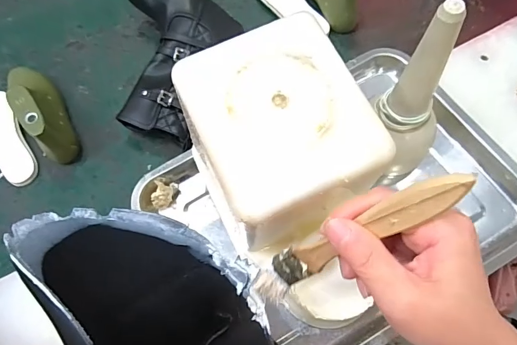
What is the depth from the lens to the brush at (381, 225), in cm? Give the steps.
Edges: (255, 290), (472, 174)
Physical size across the line of sight: about 13.5 cm
Size in pixels = sqrt((472 - 255)^2 + (290 - 174)^2) = 246 px
Focal length: about 370 px
Depth = focal length * physical size / size in pixels = 370 * 13.5 / 246 = 20.3 cm
